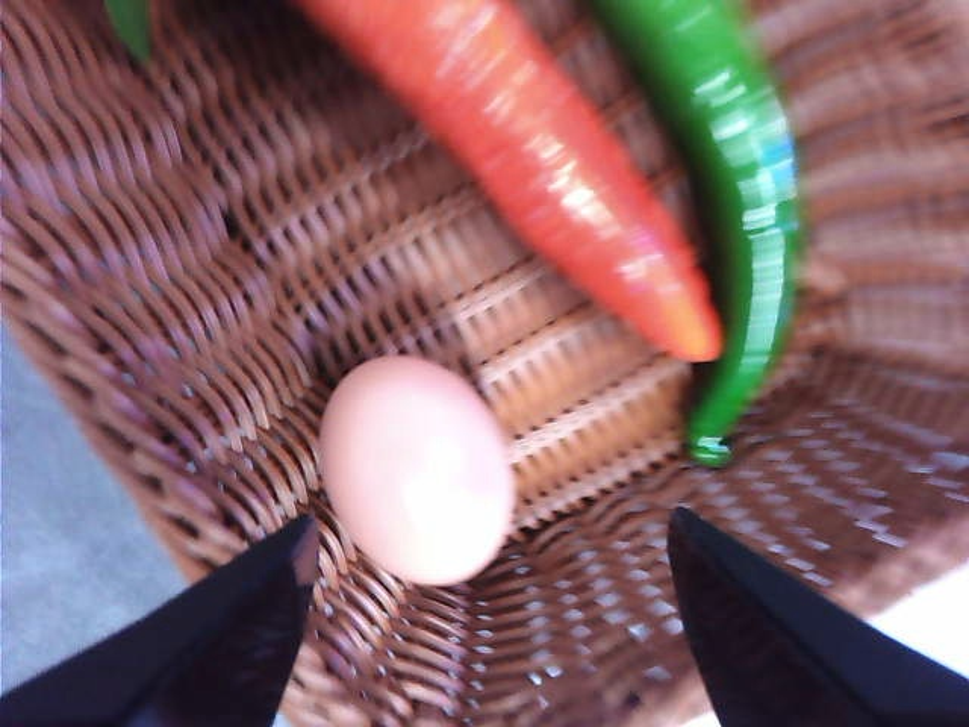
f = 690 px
Taking the egg as the fixed target, in which direction, right or left, must the green pepper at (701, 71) travel within the frame?
=> left
In the image, should the green pepper move up or down to reach the egg?
=> down
Using the orange-red carrot-like toy as the anchor, say whether the green pepper is right or left of it in the image.
=> right
Direction in the image for moving the orange-red carrot-like toy to the egg? Answer up or down.
=> down
Is the egg narrow enough for gripper fingers that max out at 20 mm?
=> nope
